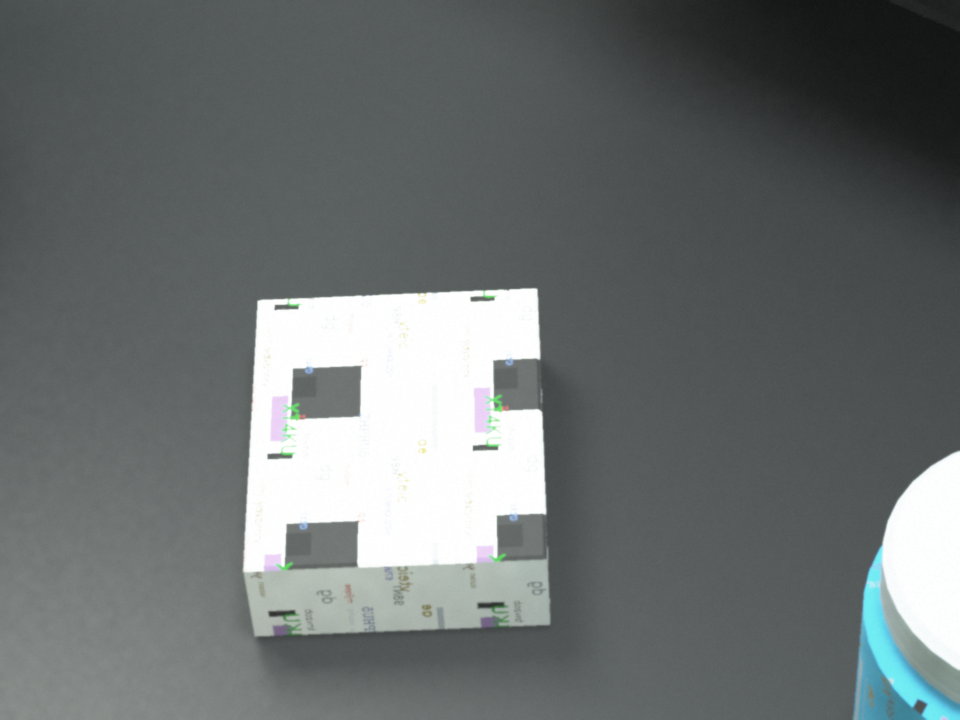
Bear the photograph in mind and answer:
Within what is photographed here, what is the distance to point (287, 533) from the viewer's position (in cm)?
69.1

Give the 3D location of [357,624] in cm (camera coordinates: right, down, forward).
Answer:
(-3.0, 6.6, 70.1)

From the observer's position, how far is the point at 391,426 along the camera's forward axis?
0.713 meters

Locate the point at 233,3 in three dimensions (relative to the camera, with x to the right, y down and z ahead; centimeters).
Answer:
(-7.6, -11.0, 87.0)

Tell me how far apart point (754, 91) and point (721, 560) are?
0.176m

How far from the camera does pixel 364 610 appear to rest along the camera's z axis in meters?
0.696

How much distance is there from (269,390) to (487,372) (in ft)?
0.184

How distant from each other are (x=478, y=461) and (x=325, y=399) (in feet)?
0.147

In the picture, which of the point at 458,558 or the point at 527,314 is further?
the point at 527,314

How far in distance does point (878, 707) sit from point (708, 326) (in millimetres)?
186

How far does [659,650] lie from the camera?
27.40 inches

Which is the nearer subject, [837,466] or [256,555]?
[256,555]

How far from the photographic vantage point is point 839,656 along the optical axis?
0.692 meters

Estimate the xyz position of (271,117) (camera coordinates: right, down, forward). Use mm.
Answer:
(-61, -71, 834)

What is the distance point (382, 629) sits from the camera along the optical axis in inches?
27.65

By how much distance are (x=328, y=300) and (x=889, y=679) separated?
0.213 m

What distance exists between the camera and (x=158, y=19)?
2.841 ft

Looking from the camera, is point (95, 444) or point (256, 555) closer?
point (256, 555)

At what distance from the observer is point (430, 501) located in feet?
2.282

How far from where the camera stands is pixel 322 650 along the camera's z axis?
0.701 meters

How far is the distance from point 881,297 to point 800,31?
0.367 feet
